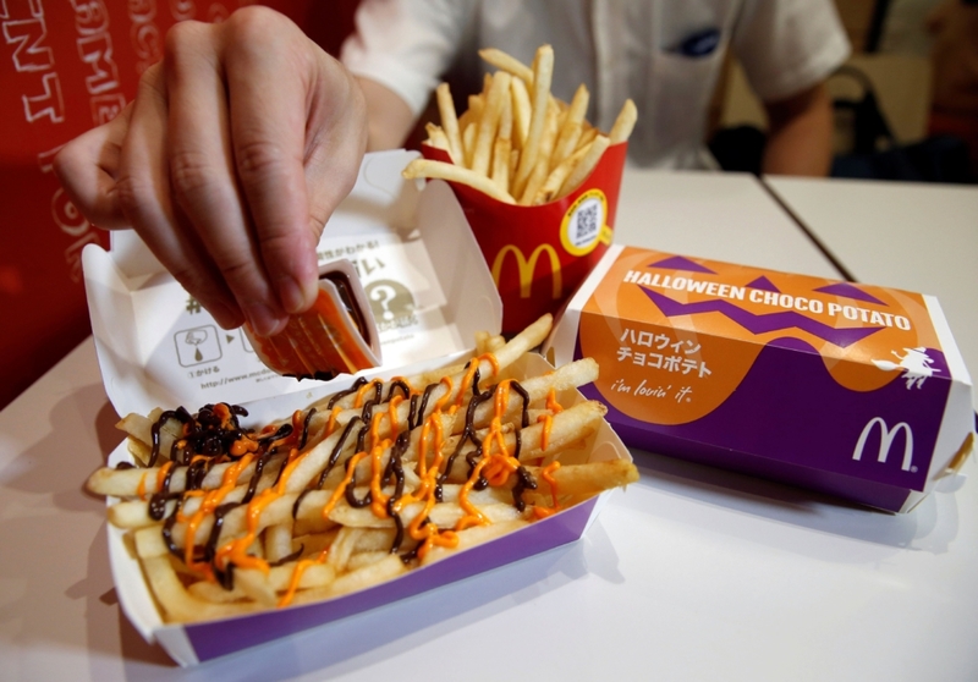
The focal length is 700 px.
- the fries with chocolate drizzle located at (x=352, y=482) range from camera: 18.8 centimeters
